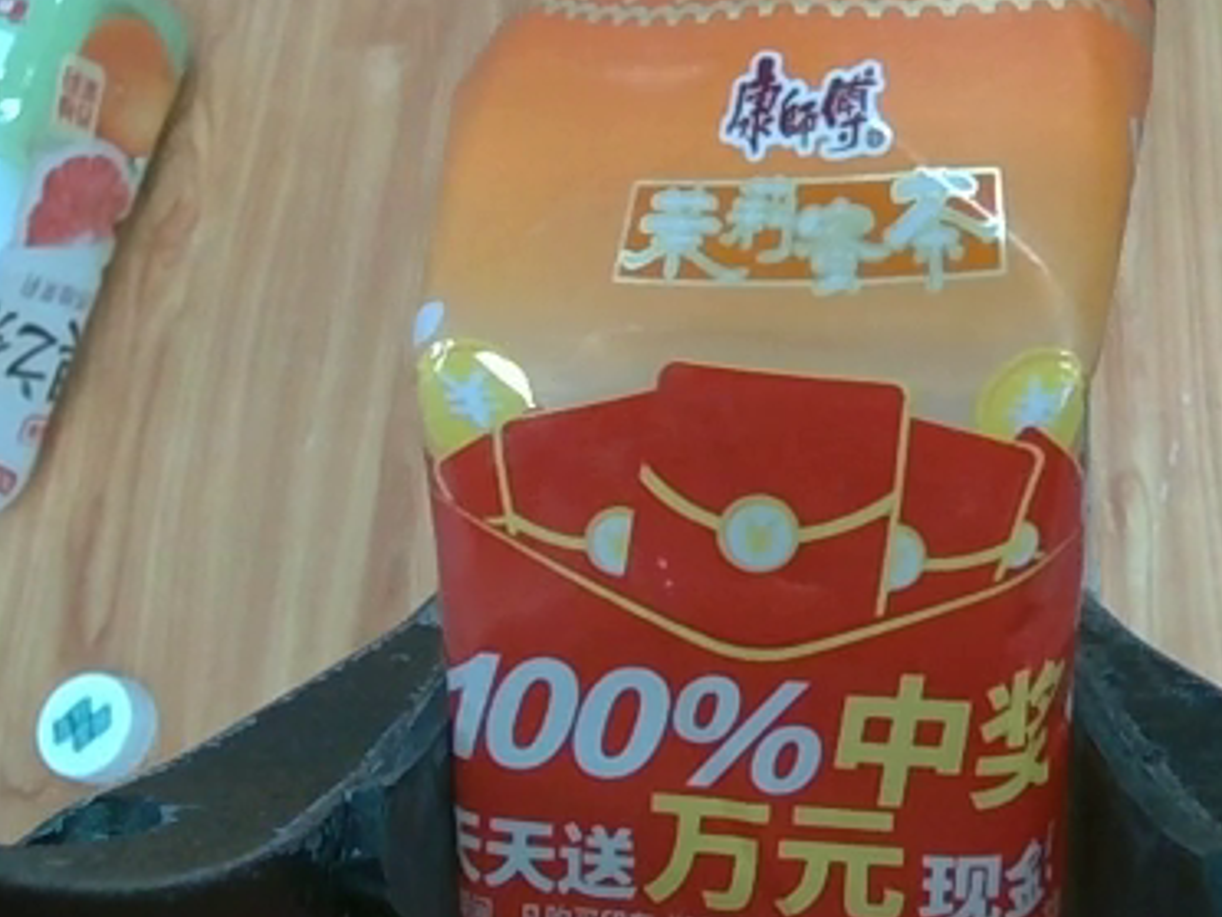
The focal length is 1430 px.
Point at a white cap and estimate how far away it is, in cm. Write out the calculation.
Position in the image: (96, 731)
Endpoints: (37, 728), (156, 728)
Apparent span = 156 - 37 = 119 px
Physical span ≈ 3.3 cm
Distance from the camera = focal length · physical span / apparent span = 1430 · 3.3 / 119 = 39.7 cm
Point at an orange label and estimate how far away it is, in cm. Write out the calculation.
Position in the image: (783, 202)
Endpoints: (442, 550), (1083, 556)
Apparent span = √((1083 - 442)² + (556 - 550)²) = 641 px
Physical span ≈ 3.9 cm
Distance from the camera = focal length · physical span / apparent span = 1430 · 3.9 / 641 = 8.7 cm
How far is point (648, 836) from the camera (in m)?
0.087
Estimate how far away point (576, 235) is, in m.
0.088
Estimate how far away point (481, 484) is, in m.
0.087
